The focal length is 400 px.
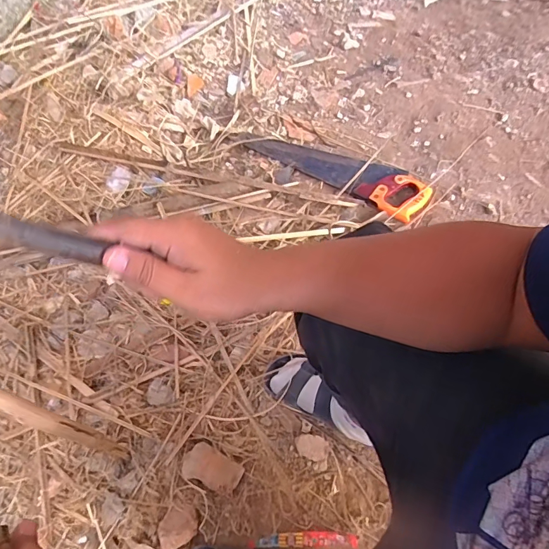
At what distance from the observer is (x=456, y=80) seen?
1.19 meters

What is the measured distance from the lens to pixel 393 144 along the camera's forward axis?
106.7 cm

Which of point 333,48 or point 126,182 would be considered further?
point 333,48

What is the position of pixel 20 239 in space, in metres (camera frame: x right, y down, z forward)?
(-0.160, -0.021, 0.252)

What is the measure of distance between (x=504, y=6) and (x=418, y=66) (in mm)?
425

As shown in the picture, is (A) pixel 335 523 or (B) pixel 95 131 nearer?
(A) pixel 335 523

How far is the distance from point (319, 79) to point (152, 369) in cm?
94.7

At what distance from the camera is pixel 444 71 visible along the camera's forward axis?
1207 mm

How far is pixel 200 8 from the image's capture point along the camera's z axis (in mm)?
1352

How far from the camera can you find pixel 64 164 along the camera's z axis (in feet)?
3.32

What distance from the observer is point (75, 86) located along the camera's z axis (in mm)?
1140

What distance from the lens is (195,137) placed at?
112.4 cm

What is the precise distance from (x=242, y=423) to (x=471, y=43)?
1298 mm

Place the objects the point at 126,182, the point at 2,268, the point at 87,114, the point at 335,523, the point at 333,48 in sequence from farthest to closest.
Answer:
the point at 333,48 > the point at 87,114 > the point at 126,182 > the point at 2,268 > the point at 335,523

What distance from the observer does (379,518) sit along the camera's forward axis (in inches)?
26.61

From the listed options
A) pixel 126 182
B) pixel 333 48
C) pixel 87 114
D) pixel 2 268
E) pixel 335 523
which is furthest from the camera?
pixel 333 48

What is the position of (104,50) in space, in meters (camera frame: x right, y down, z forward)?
(-0.495, -0.642, 1.194)

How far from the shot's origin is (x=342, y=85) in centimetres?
119.1

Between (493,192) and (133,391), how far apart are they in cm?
92.3

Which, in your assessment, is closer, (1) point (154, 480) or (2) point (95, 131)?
(1) point (154, 480)

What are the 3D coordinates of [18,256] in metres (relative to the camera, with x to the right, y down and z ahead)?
(-0.563, -0.037, 0.876)

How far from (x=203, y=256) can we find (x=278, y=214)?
0.67 meters

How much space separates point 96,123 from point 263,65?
20.58 inches
